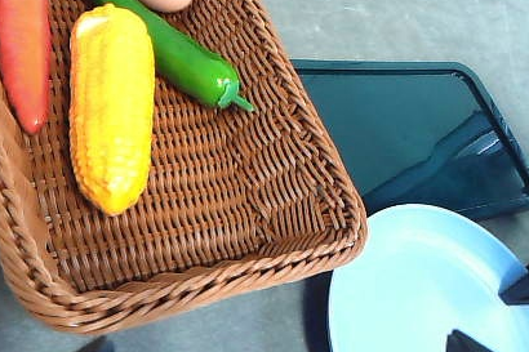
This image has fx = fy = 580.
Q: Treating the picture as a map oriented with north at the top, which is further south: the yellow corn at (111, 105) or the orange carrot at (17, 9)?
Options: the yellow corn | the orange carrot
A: the yellow corn
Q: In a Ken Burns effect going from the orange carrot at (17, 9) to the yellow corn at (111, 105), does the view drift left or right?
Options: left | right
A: right
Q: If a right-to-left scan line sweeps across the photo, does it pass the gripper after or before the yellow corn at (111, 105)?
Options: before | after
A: before
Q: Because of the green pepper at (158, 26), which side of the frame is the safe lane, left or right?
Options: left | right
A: right
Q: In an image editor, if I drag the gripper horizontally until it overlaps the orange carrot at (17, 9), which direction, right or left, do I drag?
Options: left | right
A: left
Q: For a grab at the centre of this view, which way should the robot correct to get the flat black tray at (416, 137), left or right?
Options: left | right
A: right
